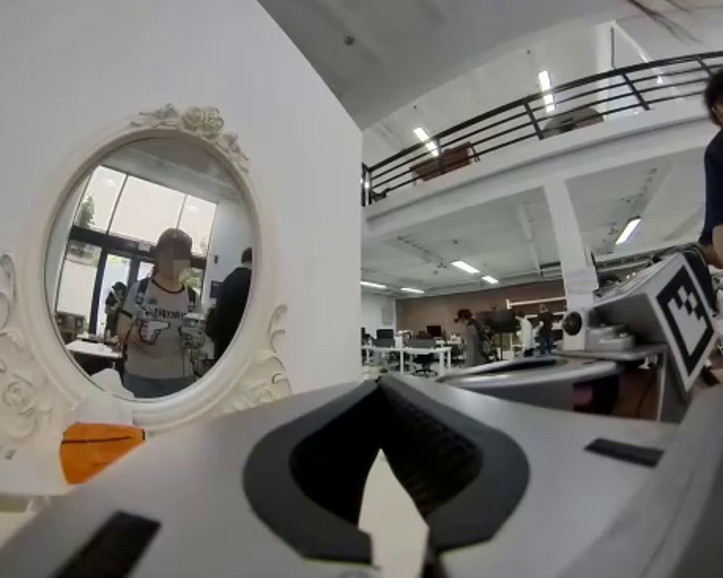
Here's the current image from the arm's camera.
For the log: distance between the point at <352, 145> and the point at <336, 88>, in cm?
I get 218.3 centimetres.
Tell me which of the point at <270, 208> and the point at <370, 70> is more distant from the lens.
The point at <370, 70> is more distant.
Q: distance between the point at <326, 240> and the point at <370, 70>, in cm?
I get 264.4 centimetres.
